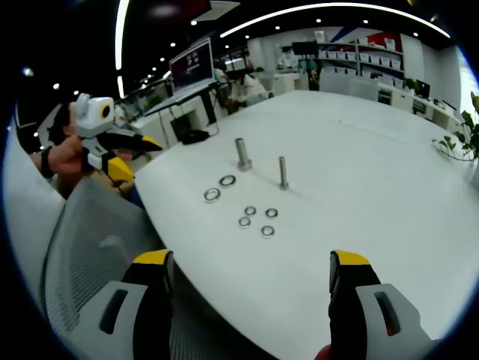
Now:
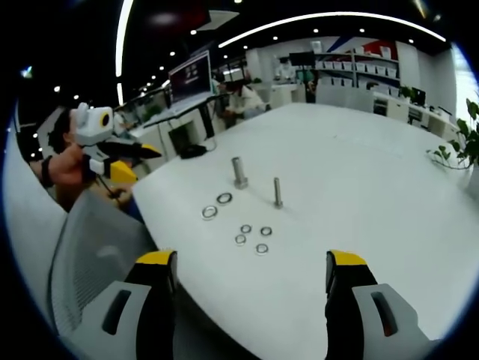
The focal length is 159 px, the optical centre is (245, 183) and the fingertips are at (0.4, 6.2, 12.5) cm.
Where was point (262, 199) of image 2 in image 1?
[267, 181]
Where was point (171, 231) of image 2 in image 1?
[172, 217]
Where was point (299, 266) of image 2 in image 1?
[307, 249]
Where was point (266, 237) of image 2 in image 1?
[271, 219]
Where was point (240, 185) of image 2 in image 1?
[244, 167]
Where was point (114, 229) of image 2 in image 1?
[114, 214]
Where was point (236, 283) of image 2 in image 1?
[240, 268]
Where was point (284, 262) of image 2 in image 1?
[290, 244]
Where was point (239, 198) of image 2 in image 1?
[243, 180]
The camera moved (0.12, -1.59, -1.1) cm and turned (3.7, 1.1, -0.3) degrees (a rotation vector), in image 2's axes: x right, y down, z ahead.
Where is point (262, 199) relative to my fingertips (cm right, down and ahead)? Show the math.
In image 1: (267, 181)
Lens distortion: small
Corrected for the turn = (267, 181) rotated by (-3.7, -1.1, 0.3) degrees = (264, 191)
Disparity in y = 191 - 199 = -8 px, too small to triangulate
Depth by eye ≈ 31.0 cm
Right of the camera ≈ 3.3 cm
Down from the camera ≈ 3.3 cm
Offset = (right, down, depth) - fingertips = (3.3, 3.3, 31.0) - (0.4, 6.2, 12.5) = (2.9, -2.9, 18.5) cm
Is that point where the fingertips would close? no
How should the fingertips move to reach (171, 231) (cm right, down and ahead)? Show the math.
In image 1: (172, 217)
Lens distortion: too large to triangulate
Depth by eye ≈ 28.4 cm
Right of the camera ≈ -14.9 cm
Down from the camera ≈ 9.7 cm
Offset = (right, down, depth) - fingertips = (-14.9, 9.7, 28.4) - (0.4, 6.2, 12.5) = (-15.3, 3.5, 15.9) cm
Is that point where the fingertips would close? no
